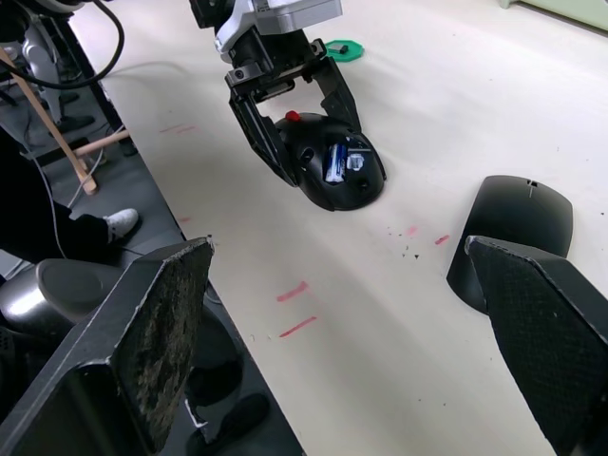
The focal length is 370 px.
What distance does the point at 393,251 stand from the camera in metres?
0.230

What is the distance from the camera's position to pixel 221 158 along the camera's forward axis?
0.992 feet

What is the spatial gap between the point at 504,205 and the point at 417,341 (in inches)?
3.78

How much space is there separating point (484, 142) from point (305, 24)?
6.69 inches

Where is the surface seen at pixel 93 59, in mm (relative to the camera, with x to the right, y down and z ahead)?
(-256, -203, 452)

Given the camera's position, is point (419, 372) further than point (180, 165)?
No

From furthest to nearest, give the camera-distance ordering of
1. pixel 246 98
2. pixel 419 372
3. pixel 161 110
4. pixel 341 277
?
pixel 161 110 > pixel 246 98 > pixel 341 277 > pixel 419 372

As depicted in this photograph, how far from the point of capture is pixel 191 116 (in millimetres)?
350

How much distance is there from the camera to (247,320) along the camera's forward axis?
205 millimetres

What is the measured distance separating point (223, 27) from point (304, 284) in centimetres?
18.0

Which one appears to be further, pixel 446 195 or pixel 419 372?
pixel 446 195

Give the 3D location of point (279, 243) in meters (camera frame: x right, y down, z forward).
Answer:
(-0.015, 0.012, 0.240)

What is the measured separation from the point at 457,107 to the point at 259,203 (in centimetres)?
19.9

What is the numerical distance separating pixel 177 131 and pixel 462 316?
27.5 cm

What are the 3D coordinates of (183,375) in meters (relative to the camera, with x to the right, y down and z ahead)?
(-0.025, 0.032, 0.079)

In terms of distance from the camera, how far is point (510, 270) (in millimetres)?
83

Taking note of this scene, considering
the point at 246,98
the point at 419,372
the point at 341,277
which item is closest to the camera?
the point at 419,372

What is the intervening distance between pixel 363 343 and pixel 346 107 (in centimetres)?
17.3

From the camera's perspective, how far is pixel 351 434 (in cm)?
16.4

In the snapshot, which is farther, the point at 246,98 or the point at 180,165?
the point at 180,165

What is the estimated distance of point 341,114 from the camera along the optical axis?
0.285 m

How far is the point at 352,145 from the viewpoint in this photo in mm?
259

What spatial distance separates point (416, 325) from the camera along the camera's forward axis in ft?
0.644
